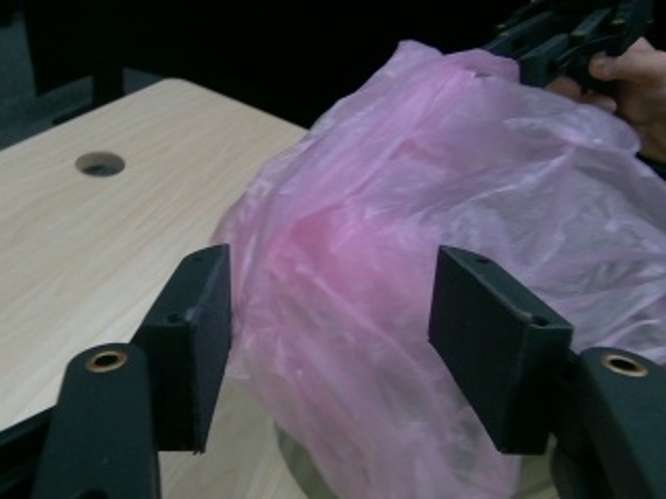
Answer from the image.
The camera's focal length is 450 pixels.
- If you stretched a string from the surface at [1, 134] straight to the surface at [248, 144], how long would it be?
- 1421 mm
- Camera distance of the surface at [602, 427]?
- 61 mm
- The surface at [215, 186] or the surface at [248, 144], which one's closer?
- The surface at [215, 186]
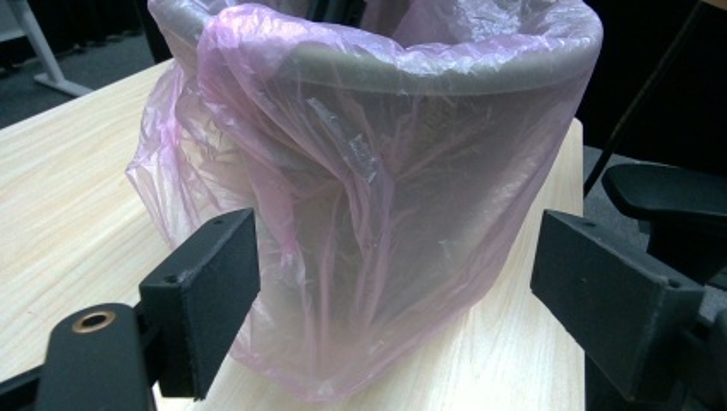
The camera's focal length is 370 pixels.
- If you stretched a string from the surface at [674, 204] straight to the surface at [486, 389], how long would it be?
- 336 mm
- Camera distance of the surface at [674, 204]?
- 408 mm
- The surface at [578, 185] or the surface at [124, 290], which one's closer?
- The surface at [124, 290]
